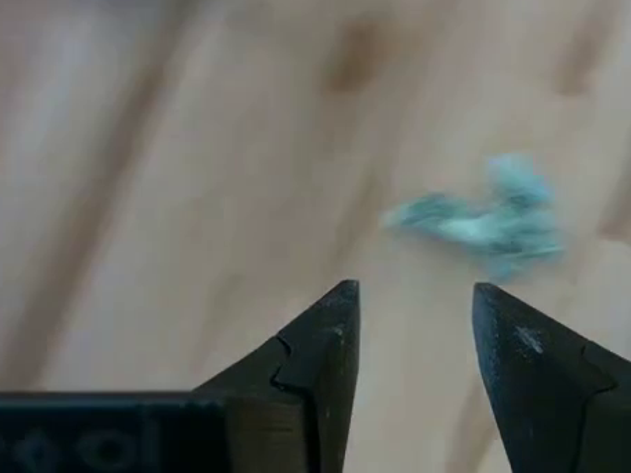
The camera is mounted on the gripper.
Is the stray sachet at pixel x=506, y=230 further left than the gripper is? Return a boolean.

false

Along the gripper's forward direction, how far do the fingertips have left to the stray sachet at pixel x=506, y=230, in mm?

109

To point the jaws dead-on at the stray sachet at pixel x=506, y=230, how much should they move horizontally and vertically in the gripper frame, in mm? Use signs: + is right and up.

(50, -20)

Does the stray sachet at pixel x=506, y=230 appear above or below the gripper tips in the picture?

above

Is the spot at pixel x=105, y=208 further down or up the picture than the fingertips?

up

